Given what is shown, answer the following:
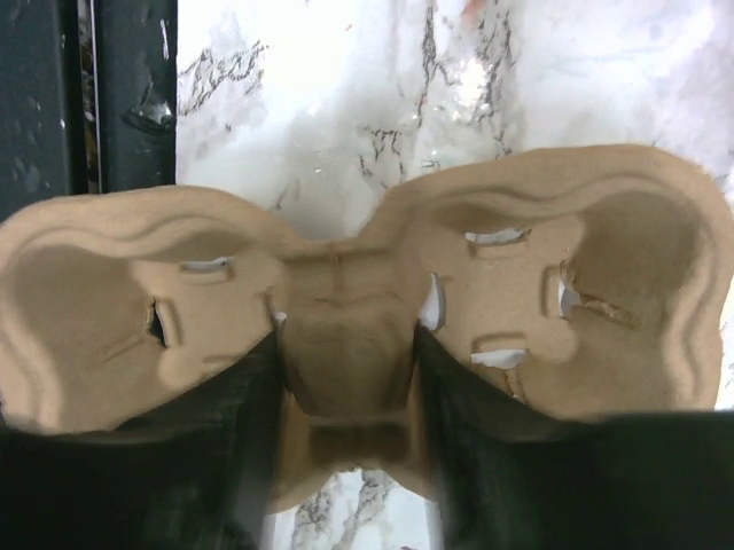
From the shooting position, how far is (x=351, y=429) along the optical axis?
0.127 metres

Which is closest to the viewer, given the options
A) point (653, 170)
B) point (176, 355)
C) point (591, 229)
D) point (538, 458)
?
point (538, 458)

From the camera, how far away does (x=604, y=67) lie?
13.8 centimetres

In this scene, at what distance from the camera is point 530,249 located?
14.6cm

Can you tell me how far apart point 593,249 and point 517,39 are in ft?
0.225

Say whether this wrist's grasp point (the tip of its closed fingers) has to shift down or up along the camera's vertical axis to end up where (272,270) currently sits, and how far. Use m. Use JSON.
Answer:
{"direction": "up", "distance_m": 0.022}

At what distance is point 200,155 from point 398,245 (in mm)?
81

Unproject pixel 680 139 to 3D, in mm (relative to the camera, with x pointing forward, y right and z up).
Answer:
(144, 101, 45)

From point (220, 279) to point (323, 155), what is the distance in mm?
53

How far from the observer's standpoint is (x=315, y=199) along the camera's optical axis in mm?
155

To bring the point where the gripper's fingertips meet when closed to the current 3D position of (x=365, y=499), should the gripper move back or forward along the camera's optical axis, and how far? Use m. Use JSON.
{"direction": "forward", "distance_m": 0.047}

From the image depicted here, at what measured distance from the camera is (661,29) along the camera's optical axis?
135 mm

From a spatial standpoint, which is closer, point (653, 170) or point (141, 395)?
point (653, 170)

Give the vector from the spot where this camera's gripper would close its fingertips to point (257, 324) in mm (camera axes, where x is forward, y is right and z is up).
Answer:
(5, -32, 3)

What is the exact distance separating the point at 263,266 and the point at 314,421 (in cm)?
4.9

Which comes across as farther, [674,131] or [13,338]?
[674,131]

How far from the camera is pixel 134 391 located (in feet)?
0.500

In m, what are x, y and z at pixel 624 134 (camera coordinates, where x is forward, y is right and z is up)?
(0.145, 0.082, 0.046)

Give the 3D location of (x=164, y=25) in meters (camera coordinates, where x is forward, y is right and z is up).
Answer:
(0.145, -0.067, 0.082)

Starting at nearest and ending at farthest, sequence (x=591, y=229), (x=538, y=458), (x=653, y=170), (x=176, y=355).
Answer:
(x=538, y=458) < (x=653, y=170) < (x=591, y=229) < (x=176, y=355)

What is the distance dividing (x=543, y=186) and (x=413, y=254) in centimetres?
3.8

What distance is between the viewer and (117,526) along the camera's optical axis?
0.053 metres

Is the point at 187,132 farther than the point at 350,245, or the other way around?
the point at 187,132

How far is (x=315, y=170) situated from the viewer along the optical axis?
0.152 meters

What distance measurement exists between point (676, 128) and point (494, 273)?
7.4cm

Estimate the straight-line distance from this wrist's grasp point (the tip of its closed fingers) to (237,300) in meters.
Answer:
0.040

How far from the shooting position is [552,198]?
110 millimetres
